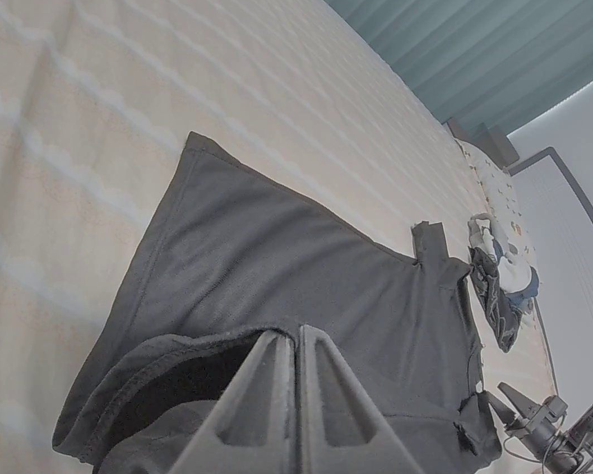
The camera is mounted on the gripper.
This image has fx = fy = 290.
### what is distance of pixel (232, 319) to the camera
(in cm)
21.2 centimetres

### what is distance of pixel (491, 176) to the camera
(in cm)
122.1 centimetres

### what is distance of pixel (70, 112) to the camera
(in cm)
17.7 centimetres

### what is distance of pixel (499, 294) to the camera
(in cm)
64.0 centimetres

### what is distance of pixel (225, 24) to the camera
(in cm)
36.5 centimetres

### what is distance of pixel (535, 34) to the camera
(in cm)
108.0 centimetres

